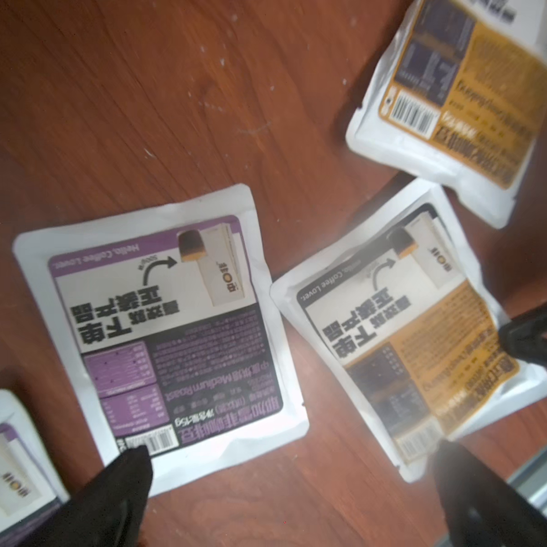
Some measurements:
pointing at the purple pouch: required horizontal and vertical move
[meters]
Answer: left 0.060 m / up 0.003 m
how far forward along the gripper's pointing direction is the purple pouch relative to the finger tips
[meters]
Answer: ~0.057 m
